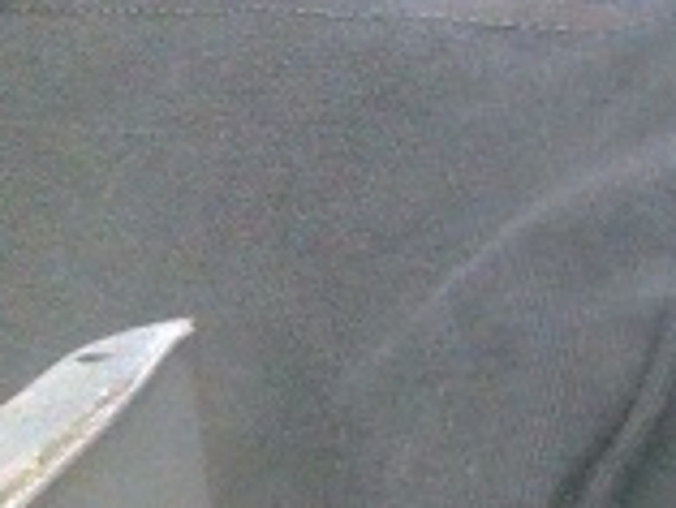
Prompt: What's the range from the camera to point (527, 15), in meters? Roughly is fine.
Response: 0.13

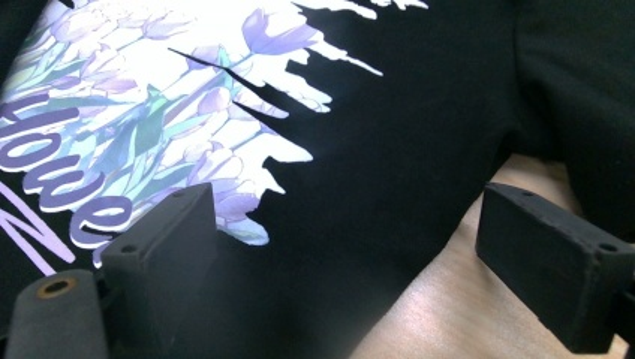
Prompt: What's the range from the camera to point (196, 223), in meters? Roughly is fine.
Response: 0.08

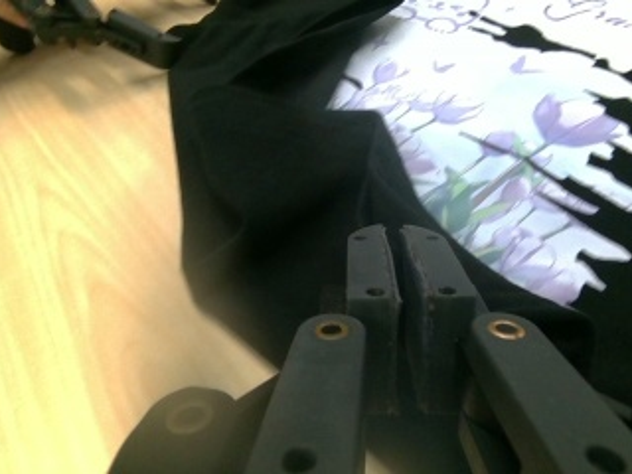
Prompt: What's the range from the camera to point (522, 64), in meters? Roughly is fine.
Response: 0.21

